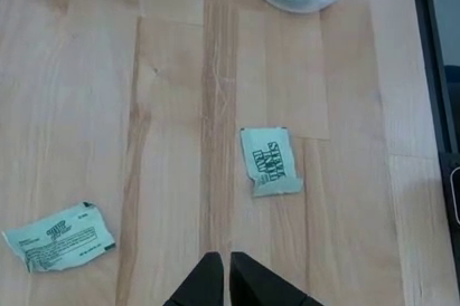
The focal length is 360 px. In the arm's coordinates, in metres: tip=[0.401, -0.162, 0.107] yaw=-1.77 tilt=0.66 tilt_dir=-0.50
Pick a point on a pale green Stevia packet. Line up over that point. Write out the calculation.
Pale green Stevia packet: pixel (58, 242)
Spot straight below the gripper: (165, 283)
Error right in the picture: about -0.060 m
Error up in the picture: about 0.021 m
Picture right, in the arm's axes = (cos(yaw), sin(yaw)) = (cos(-1.77), sin(-1.77)) = (-0.198, -0.980)
Picture up, in the arm's axes = (-sin(yaw), cos(yaw)) = (0.980, -0.198)
Move = error right * picture right + error up * picture up = -0.060 * (-0.198, -0.980) + 0.021 * (0.980, -0.198) = (0.032, 0.055) m
Goal = tip + move = (0.401, -0.162) + (0.032, 0.055) = (0.433, -0.107) m
Length of the move = sqrt(0.032^2 + 0.055^2) = 0.064 m
Lined up to begin with (within 0.02 m)? 0.064 >= 0.02, so no
